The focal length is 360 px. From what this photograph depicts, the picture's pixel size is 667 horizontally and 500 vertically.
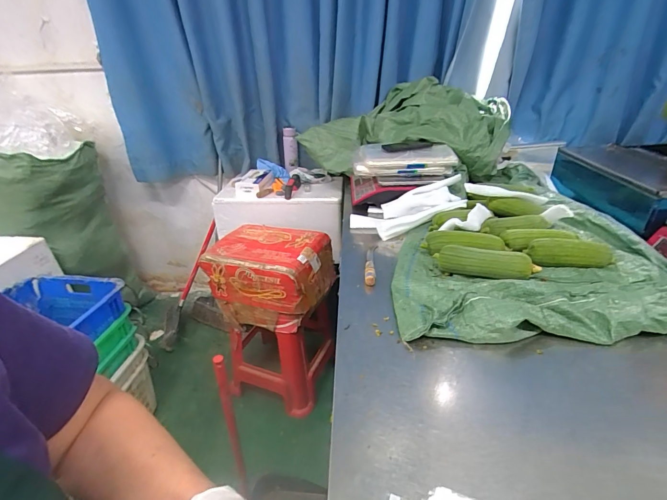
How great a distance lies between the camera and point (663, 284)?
0.727 m

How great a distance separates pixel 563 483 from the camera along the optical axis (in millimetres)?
439

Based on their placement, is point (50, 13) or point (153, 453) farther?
point (50, 13)

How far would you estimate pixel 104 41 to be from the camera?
1.359 meters

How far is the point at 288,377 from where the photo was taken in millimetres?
1415

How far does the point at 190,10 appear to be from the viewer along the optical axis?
125.0 cm

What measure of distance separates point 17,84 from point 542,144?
92.99 inches

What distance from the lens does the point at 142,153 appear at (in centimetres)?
163.7

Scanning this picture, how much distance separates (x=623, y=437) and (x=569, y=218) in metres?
0.691

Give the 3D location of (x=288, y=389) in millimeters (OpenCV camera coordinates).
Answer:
(-181, 557, 1438)

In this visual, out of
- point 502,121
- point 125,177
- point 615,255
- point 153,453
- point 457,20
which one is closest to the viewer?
point 153,453

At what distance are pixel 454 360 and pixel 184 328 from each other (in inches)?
63.63

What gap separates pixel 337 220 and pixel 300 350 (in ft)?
1.761

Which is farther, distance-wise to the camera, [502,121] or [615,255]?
[502,121]

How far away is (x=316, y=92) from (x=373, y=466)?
1.377m

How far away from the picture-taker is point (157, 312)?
200.1 cm

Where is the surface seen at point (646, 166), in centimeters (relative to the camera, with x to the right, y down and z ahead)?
(104.0, -27.8, 119.7)

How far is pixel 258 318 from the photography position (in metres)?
1.318

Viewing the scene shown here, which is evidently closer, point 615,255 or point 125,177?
point 615,255

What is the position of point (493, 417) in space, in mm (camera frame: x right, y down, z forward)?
(231, 242, 520)

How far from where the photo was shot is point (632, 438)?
486 mm

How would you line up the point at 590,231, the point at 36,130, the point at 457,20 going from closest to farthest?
the point at 590,231
the point at 36,130
the point at 457,20

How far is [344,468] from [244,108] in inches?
57.92
